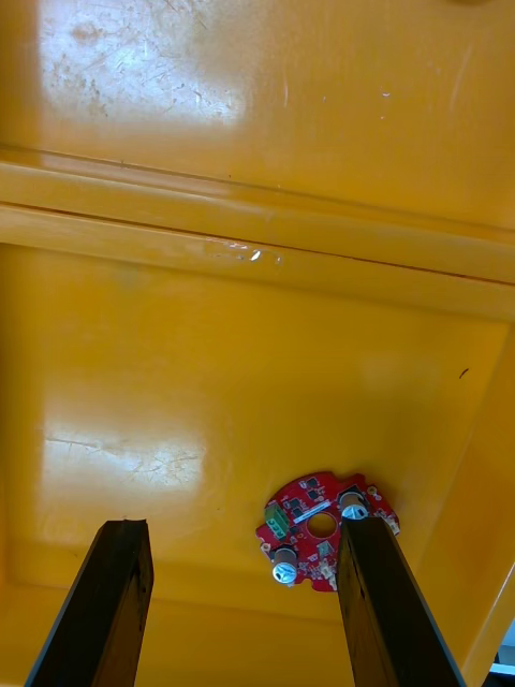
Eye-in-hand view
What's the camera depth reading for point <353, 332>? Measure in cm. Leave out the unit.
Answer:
24.5
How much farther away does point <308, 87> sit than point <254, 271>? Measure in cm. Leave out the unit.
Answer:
3.4
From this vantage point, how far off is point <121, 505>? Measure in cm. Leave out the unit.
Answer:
29.1
